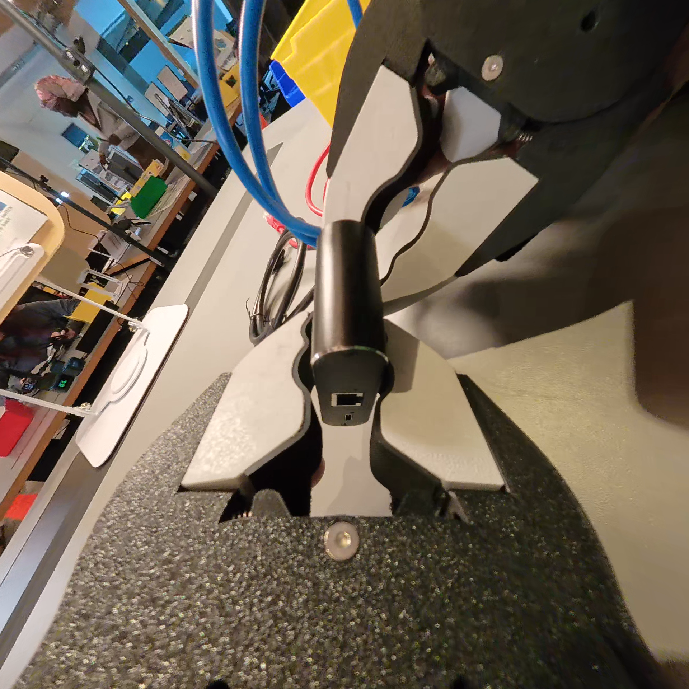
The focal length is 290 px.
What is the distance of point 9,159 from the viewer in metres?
1.121

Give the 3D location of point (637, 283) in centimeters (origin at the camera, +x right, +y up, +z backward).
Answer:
(12.6, 2.6, -12.5)

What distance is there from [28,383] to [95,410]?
5.473ft

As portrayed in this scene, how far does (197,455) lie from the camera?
2.68 inches

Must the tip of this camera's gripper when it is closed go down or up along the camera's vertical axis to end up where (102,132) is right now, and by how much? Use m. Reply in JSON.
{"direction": "up", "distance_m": 1.958}

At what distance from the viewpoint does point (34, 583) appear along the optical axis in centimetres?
31.0

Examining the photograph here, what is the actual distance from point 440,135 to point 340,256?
0.080 m

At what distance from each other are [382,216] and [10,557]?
61.2 centimetres

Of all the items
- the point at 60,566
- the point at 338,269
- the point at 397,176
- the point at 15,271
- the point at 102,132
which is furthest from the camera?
the point at 102,132

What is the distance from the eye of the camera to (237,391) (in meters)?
0.086

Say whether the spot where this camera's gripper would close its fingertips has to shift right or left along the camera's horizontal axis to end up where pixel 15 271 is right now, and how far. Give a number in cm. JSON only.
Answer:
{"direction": "left", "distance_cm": 39.3}

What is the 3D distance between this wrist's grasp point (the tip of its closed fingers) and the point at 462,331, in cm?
6.8

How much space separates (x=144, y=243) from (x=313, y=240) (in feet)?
5.839

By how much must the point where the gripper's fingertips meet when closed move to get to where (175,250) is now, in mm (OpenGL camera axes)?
(-938, 512, -1464)

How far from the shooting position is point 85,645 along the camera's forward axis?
0.039 metres

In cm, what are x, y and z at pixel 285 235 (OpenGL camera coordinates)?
(-5.9, 11.0, -29.2)

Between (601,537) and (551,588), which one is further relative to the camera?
(601,537)

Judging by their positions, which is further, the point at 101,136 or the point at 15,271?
the point at 101,136

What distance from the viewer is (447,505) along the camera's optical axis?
0.063m

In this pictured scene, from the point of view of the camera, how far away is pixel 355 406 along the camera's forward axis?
0.101 m

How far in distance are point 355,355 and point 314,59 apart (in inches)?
15.09

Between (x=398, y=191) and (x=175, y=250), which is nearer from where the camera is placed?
(x=398, y=191)

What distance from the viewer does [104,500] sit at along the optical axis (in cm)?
30.3

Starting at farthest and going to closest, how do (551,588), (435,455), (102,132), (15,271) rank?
(102,132) > (15,271) > (435,455) > (551,588)

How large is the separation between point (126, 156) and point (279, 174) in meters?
3.174

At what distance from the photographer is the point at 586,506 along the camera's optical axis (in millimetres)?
104

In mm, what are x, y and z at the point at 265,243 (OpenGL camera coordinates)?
(-100, 126, -363)
